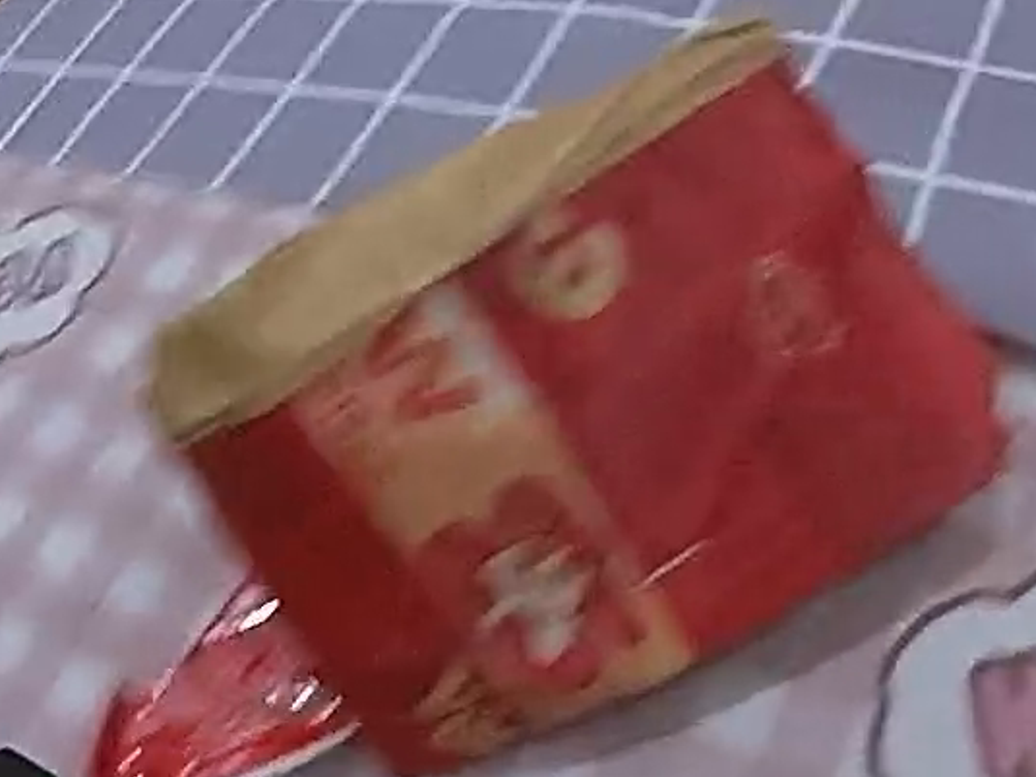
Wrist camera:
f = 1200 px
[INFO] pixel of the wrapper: (215, 719)
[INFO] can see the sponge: NO
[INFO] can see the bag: YES
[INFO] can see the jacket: NO
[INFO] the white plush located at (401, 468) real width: not in frame
